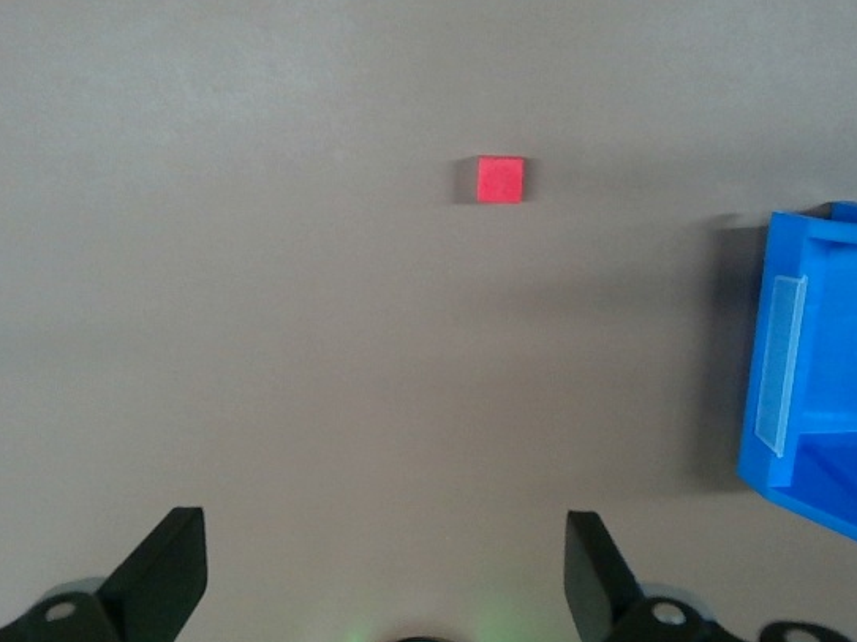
Say how far the tool tip is from the red cube. Give it in cm. Use a full sentence.
=> The red cube is located 38.9 cm from the end effector's fingertips.
